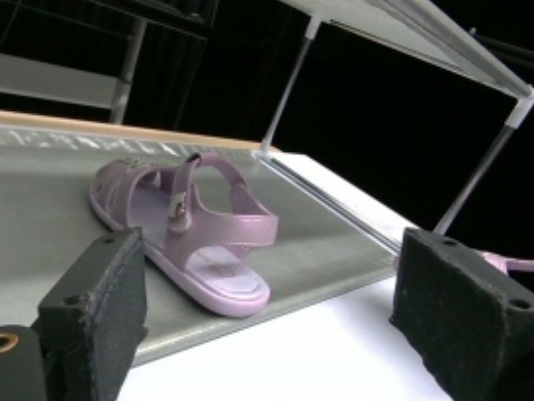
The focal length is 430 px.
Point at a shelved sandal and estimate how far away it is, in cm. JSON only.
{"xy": [202, 241], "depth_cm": 24.2}
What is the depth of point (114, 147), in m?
0.423
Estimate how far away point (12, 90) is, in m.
1.647
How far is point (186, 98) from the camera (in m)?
1.961
